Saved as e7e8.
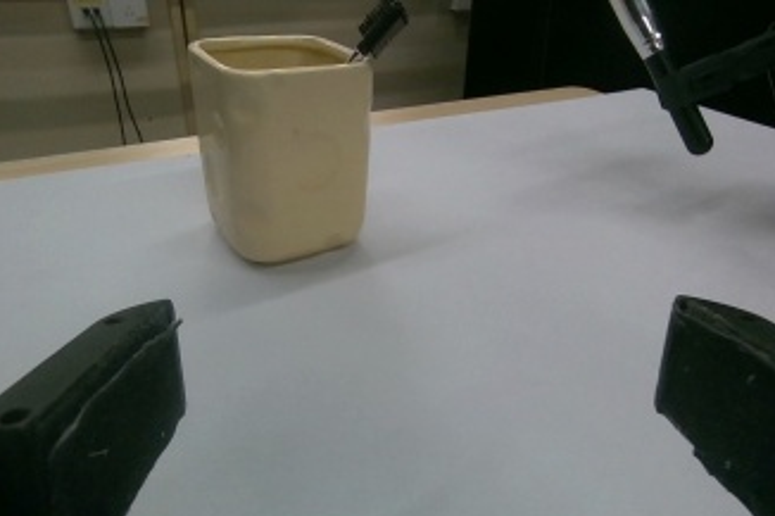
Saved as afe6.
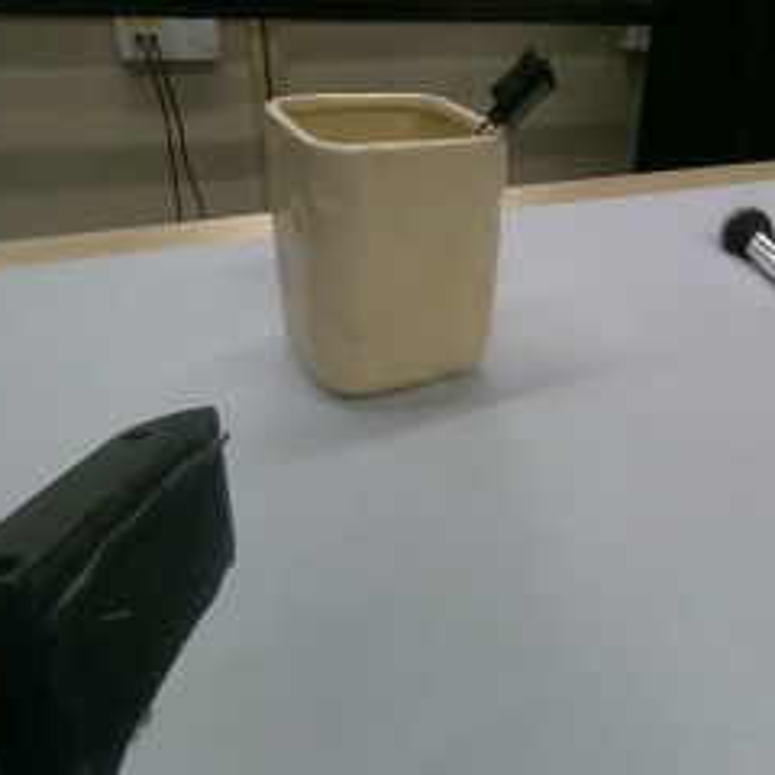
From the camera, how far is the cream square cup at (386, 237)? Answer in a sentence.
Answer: It's roughly 25.8 centimeters from the lens.
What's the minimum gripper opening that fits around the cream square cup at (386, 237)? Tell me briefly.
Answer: 9.0 centimeters
